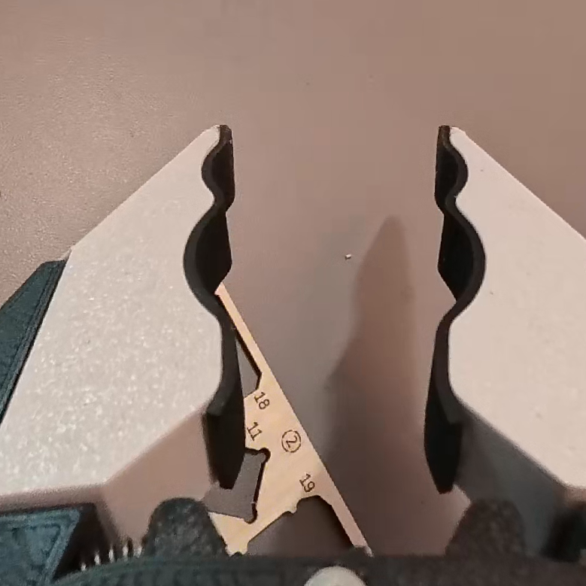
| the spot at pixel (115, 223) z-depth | 100 millimetres |
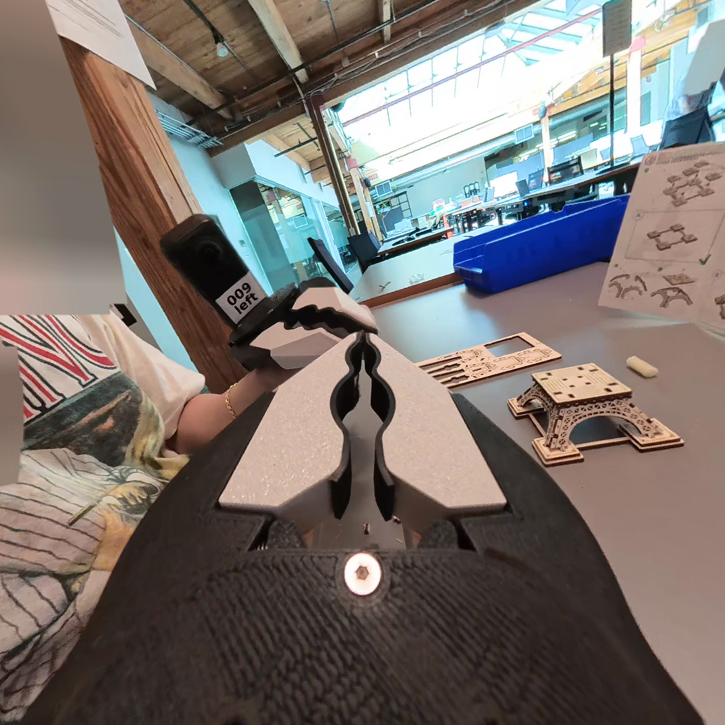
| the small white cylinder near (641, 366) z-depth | 269 millimetres |
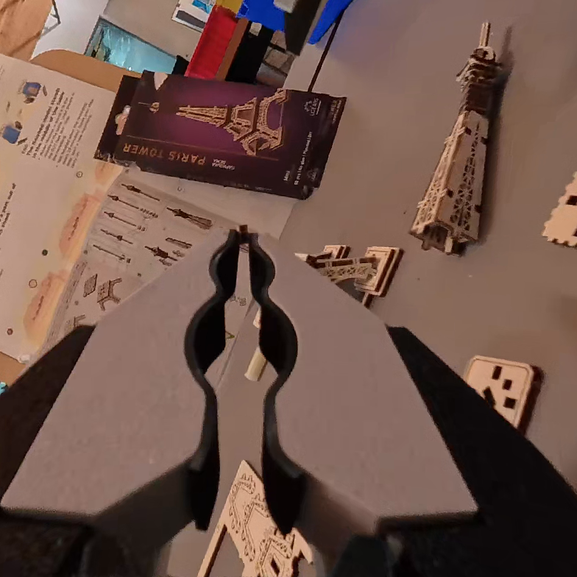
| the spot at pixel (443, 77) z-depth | 280 millimetres |
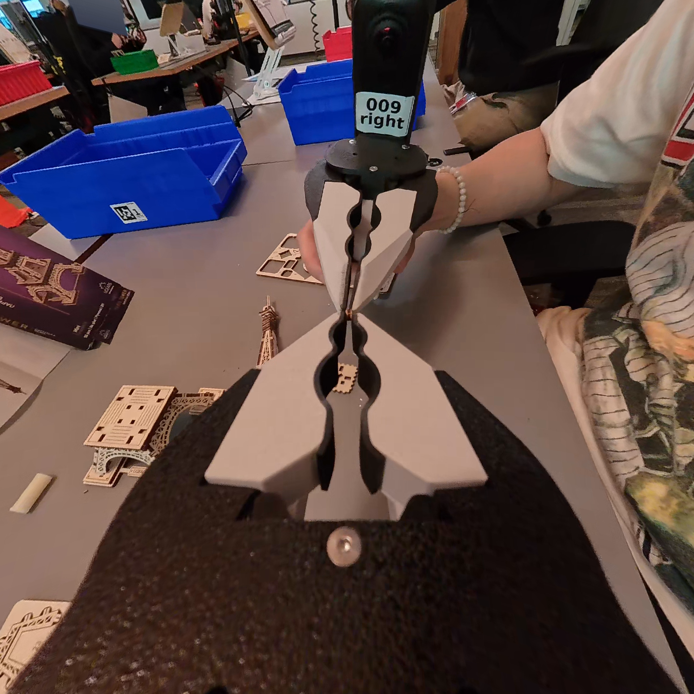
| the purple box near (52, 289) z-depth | 297 millimetres |
